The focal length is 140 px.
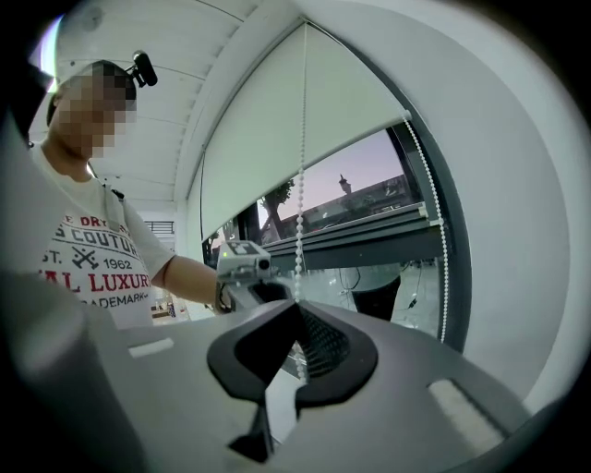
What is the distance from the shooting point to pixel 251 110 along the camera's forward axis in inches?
28.78

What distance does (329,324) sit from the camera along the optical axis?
7.2cm

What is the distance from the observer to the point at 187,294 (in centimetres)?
26.1

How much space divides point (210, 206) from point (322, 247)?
1.222 m

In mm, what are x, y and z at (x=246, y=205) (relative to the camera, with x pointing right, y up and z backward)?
(-287, 151, -733)

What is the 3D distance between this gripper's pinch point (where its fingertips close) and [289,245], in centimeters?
44.6

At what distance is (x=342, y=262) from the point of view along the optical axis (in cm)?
41.1

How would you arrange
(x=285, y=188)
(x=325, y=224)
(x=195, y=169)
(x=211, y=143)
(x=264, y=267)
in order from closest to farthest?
(x=264, y=267) < (x=325, y=224) < (x=285, y=188) < (x=211, y=143) < (x=195, y=169)

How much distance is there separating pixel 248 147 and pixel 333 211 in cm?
65.3

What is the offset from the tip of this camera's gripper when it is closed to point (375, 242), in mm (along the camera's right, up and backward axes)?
(213, 27, -238)

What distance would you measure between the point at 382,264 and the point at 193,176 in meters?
2.939

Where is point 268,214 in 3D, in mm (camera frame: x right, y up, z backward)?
(-154, 94, -706)

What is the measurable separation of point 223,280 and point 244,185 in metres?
0.700

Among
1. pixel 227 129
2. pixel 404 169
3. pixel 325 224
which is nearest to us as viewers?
pixel 404 169

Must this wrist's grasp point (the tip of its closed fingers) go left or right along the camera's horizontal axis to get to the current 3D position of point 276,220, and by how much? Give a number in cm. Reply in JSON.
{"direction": "left", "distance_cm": 9.7}

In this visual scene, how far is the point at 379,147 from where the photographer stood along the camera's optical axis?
1.145 feet

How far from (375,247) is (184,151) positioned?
2.670 metres

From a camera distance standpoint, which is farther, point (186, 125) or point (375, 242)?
point (186, 125)

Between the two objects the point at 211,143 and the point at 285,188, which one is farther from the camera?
the point at 211,143

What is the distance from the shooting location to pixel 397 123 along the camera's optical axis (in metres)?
0.265

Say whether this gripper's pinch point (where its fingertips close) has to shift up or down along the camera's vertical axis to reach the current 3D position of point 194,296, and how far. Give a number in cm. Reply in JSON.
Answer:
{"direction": "down", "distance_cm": 9.4}

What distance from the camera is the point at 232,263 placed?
0.189 meters

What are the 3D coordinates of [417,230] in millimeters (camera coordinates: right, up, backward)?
(282, 6, -269)

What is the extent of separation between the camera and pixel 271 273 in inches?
8.44

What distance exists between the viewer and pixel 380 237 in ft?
1.079

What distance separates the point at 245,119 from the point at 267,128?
37.0 cm

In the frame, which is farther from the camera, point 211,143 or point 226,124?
point 211,143
